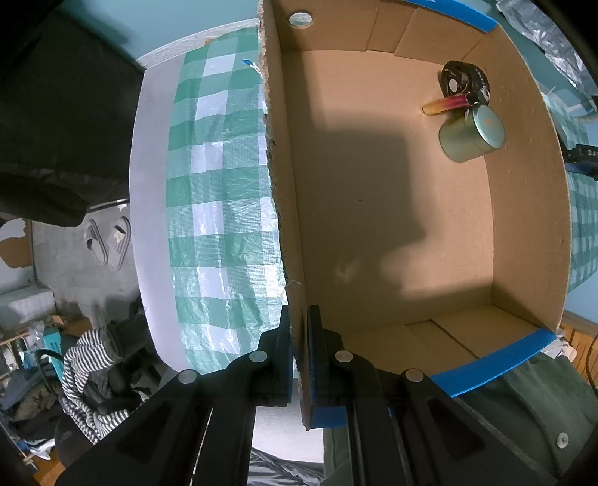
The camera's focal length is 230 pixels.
The point at column 392, row 168 is at a depth of 18.8 centimeters.
The point at column 367, row 200 is at a depth of 19.2 centimeters.
The point at column 320, row 387 lies at roughly 6.8 centimeters from the camera.
The camera's distance to the point at column 124, row 331 is greater than its distance to the point at column 266, row 200 by 46.4 centimeters.
The distance from the camera to the point at column 261, row 266 is 20.3 centimeters.
The camera is separated from the point at column 223, row 120 by 18.9 centimeters.
